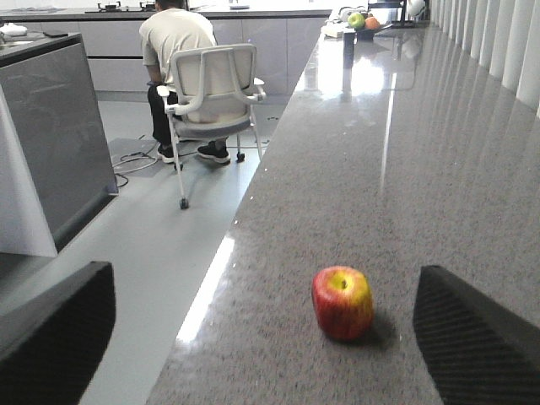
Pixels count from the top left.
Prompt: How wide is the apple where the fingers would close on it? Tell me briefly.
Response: Around 0.06 m, I'd say.

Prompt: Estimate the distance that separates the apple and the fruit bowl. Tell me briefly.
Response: Approximately 2.05 m.

